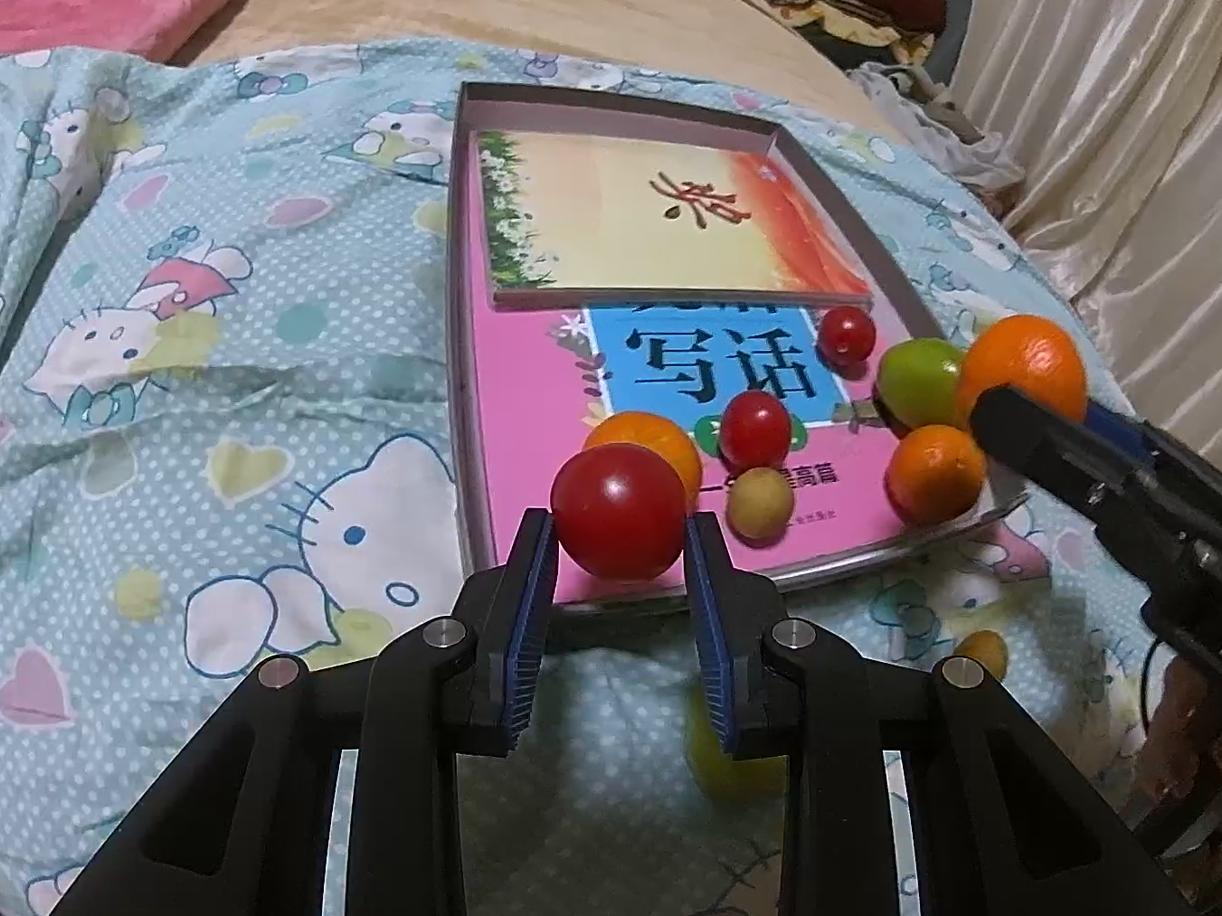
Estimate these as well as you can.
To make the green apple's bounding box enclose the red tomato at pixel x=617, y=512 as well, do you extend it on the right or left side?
left
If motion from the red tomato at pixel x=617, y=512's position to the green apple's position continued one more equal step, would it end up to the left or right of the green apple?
right
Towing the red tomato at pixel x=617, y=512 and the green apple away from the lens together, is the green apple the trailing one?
no
